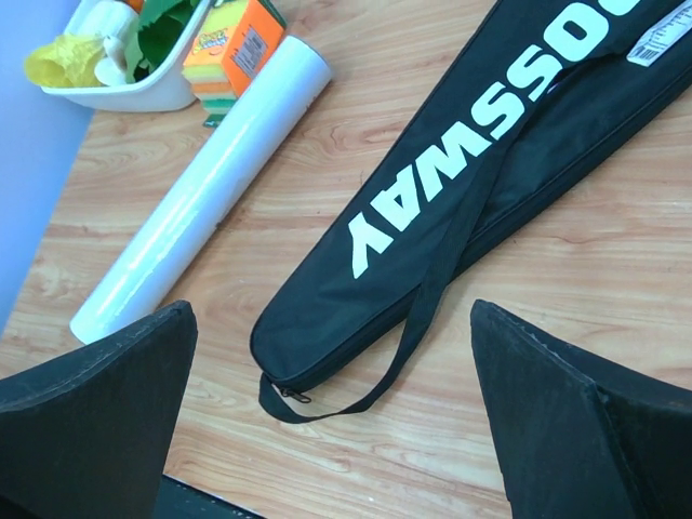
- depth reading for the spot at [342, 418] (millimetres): 377
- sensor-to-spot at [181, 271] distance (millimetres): 504
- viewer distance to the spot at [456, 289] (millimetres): 371
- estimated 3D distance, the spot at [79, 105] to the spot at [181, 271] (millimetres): 501
